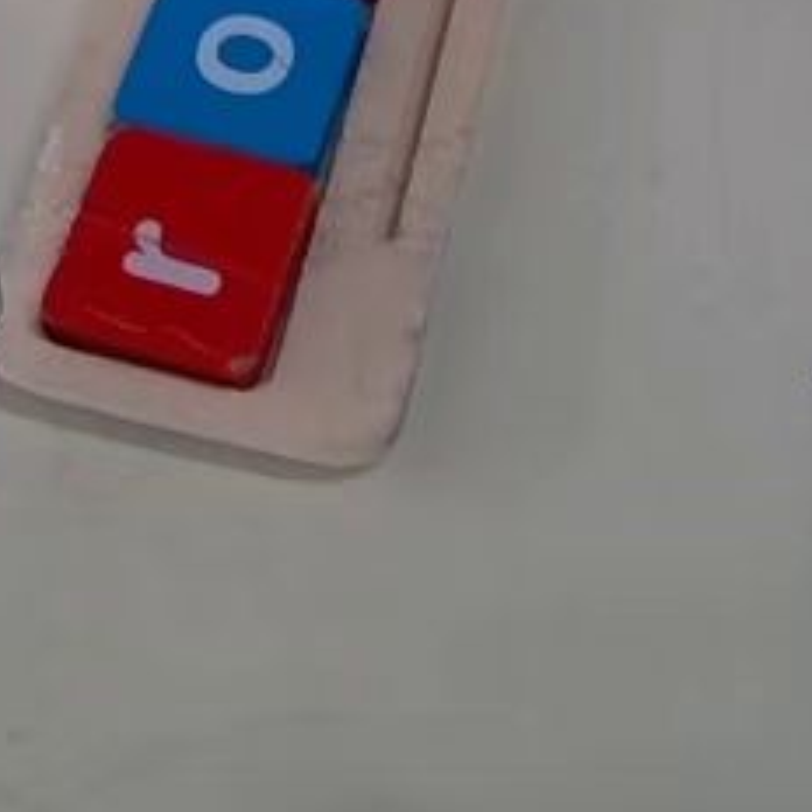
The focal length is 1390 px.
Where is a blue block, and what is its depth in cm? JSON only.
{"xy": [246, 61], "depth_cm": 20.1}
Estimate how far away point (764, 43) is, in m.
0.211
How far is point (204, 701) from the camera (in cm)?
16.9
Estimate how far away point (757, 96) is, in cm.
20.7
